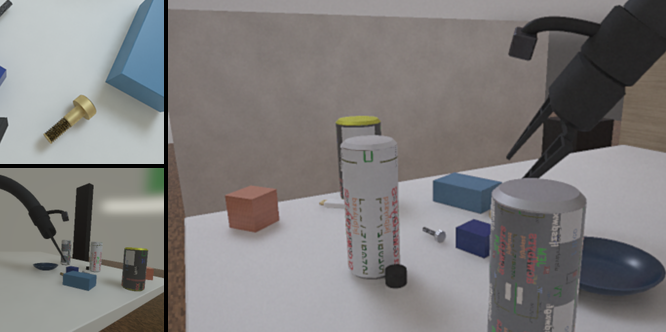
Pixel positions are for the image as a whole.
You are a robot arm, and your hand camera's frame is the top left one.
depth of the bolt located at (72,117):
197 mm
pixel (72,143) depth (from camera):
208 mm
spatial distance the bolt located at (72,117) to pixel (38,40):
69 mm
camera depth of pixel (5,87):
202 mm
